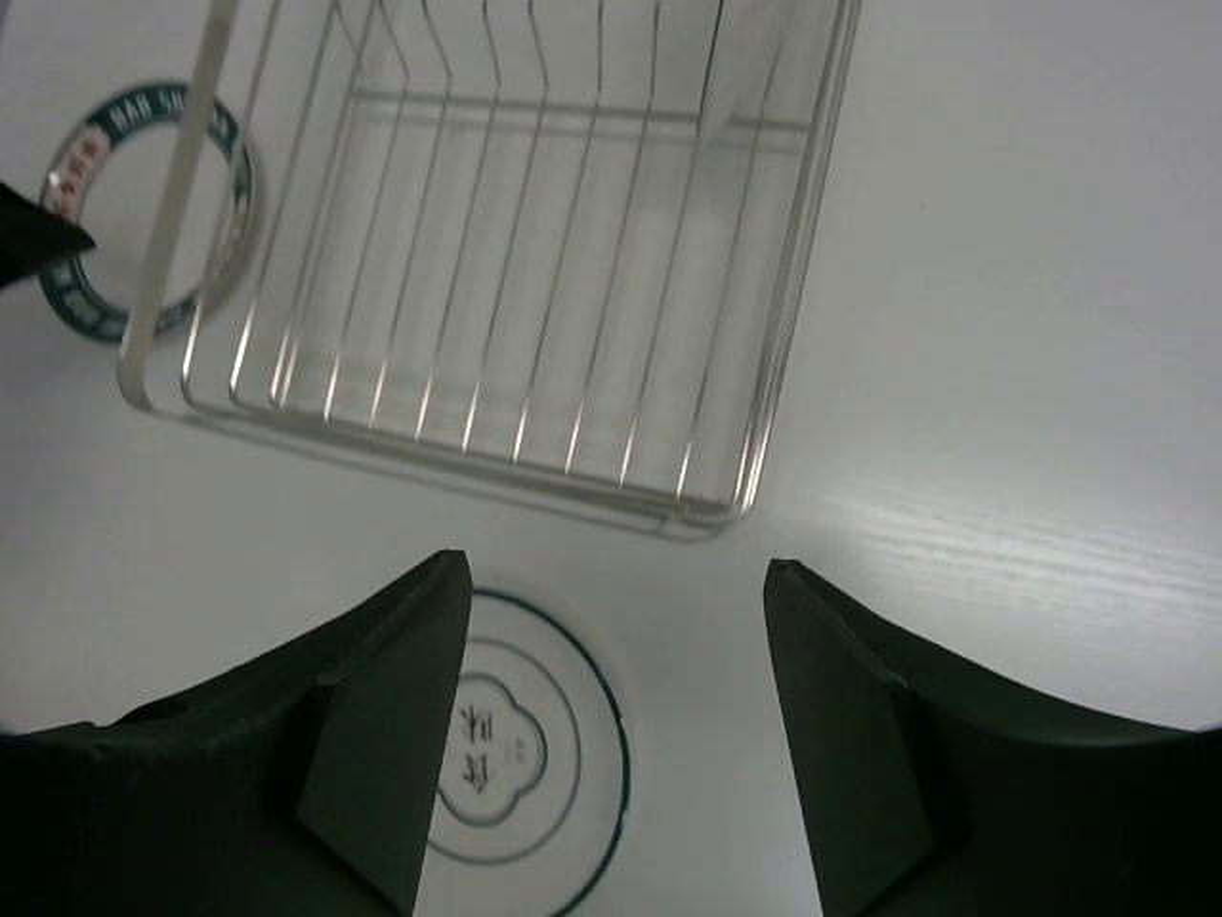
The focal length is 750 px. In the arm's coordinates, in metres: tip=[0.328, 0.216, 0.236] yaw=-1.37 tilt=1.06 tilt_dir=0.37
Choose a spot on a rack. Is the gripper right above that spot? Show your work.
Rack: at (520, 287)
Going straight down, the gripper lands at: (756, 594)
Offset right in the picture ≈ -0.123 m
Offset up in the picture ≈ 0.172 m
Picture right, in the arm's axes = (cos(yaw), sin(yaw)) = (cos(-1.37), sin(-1.37)) = (0.199, -0.980)
Picture up, in the arm's axes = (-sin(yaw), cos(yaw)) = (0.980, 0.199)
Move = offset right × picture right + offset up × picture up = -0.123 × (0.199, -0.980) + 0.172 × (0.980, 0.199) = (0.144, 0.155) m
New position = tip + move = (0.328, 0.216) + (0.144, 0.155) = (0.472, 0.371) m
Distance to move = √(0.144² + 0.155²) = 0.212 m
Lined up (within 0.02 m)? 0.212 ≥ 0.02, so no
